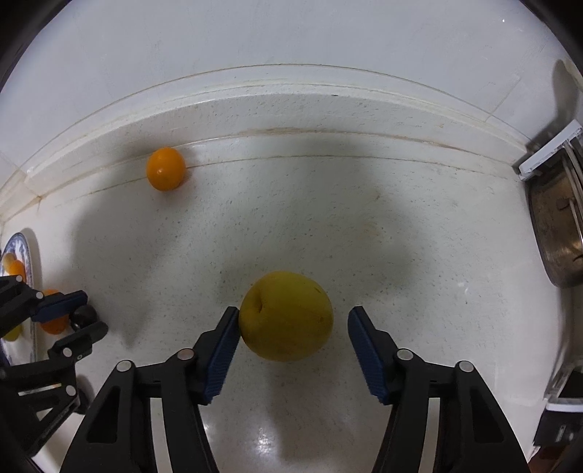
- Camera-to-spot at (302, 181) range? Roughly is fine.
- Roughly 17 cm.
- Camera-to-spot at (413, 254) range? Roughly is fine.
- Roughly 16 cm.
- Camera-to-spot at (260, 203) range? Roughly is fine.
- Roughly 16 cm.
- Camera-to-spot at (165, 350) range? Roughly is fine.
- Roughly 13 cm.
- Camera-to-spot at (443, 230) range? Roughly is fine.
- Roughly 17 cm.
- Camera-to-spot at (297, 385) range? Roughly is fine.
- Roughly 13 cm.
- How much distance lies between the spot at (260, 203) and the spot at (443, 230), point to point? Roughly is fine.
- Roughly 16 cm.
